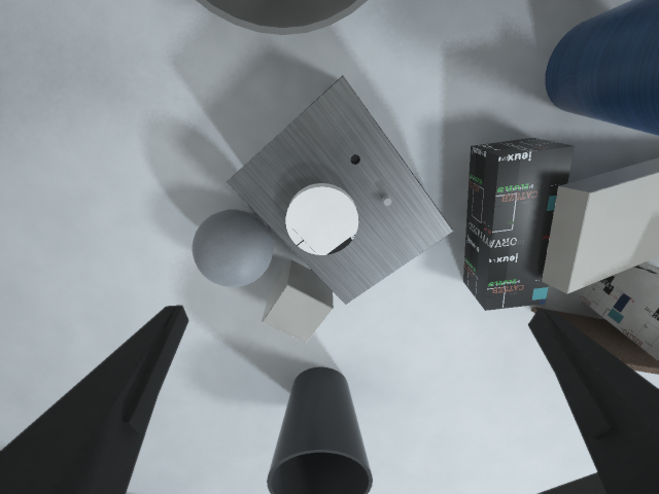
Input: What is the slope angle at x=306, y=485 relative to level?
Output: 82 degrees.
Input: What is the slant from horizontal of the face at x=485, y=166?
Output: 90 degrees.
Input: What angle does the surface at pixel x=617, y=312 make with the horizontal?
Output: 90 degrees.
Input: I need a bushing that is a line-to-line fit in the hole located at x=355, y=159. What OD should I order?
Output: 0.2 in.
